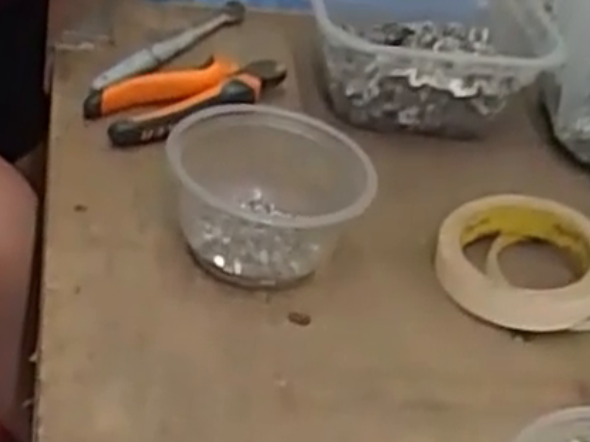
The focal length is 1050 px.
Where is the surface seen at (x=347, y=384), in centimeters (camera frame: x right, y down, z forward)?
(2.7, 8.4, 54.2)

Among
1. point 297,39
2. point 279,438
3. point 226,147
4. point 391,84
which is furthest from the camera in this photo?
point 297,39

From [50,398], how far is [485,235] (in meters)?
0.290

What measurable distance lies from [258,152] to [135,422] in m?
0.188

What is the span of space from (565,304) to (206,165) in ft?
0.712

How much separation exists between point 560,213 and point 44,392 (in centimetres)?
33.0

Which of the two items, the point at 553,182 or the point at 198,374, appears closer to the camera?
the point at 198,374

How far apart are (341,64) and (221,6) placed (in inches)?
6.92

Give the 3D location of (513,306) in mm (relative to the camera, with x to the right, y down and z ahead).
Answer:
(123, 48, 598)

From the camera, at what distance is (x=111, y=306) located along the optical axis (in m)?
0.555

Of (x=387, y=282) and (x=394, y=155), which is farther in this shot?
(x=394, y=155)

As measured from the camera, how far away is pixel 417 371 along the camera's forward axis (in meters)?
0.556

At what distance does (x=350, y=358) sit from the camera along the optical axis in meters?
0.556

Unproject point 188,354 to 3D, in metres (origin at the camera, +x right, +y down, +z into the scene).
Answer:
(-0.054, 0.068, 0.532)

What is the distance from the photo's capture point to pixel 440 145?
0.753 m

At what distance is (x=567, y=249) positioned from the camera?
2.132 feet

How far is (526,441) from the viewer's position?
445mm

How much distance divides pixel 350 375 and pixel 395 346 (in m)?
0.037

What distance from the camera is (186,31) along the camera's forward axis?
796mm

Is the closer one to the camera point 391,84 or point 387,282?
point 387,282

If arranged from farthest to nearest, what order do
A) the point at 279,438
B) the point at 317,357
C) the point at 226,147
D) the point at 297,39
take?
1. the point at 297,39
2. the point at 226,147
3. the point at 317,357
4. the point at 279,438

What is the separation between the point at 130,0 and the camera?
82.9 cm

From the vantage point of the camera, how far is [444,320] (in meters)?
0.596
